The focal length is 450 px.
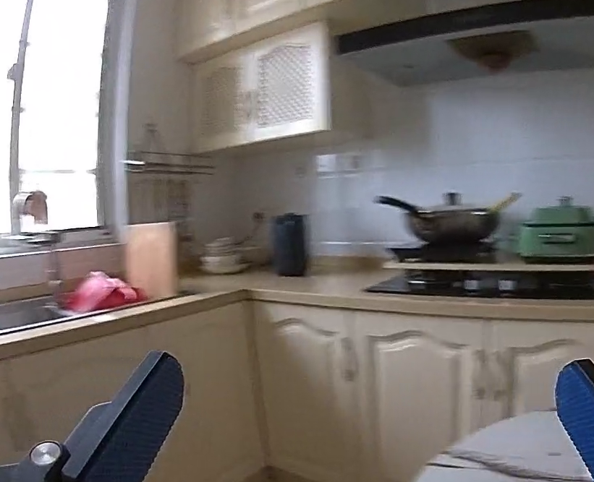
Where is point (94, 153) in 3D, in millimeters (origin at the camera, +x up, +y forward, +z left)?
(383, 1950, 925)

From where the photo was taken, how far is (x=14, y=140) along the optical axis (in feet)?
5.31

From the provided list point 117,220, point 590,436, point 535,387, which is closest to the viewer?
point 590,436

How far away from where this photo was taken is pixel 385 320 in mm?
1313

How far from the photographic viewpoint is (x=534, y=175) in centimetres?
156.1

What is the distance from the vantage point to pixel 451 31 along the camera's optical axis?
1.28 m

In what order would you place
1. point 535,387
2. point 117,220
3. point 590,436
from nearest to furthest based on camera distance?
1. point 590,436
2. point 535,387
3. point 117,220

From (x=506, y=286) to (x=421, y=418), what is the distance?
1.503ft

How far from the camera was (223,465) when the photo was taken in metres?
1.57

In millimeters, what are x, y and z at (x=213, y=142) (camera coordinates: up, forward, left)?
(449, 2113, 395)

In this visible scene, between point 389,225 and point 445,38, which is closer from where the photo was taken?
point 445,38

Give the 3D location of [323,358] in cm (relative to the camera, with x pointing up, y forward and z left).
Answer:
(-37.3, 145.1, -7.9)

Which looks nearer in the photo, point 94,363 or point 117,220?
point 94,363

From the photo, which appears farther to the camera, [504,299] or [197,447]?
[197,447]

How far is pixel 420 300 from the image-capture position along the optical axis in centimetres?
125.2

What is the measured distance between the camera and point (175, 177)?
2137 millimetres

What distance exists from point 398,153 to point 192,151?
0.98 metres

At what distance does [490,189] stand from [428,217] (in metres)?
0.42

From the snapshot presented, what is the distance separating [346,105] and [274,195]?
0.62 metres

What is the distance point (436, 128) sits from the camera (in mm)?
1797

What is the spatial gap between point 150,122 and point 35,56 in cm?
64.3

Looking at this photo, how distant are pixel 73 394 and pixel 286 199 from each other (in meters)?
1.40

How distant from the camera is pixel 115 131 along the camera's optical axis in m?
1.92
